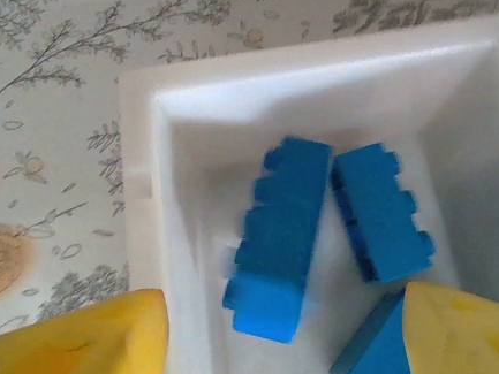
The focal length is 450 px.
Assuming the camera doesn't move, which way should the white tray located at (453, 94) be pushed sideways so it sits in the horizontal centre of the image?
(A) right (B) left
B

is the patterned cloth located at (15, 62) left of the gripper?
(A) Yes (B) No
A

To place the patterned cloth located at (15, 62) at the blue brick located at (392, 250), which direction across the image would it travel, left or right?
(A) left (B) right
B

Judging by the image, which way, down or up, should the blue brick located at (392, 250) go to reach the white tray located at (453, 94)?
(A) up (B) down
A

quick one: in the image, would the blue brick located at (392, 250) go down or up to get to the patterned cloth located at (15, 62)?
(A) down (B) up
B

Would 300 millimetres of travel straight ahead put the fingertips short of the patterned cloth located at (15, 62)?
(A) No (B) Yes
A

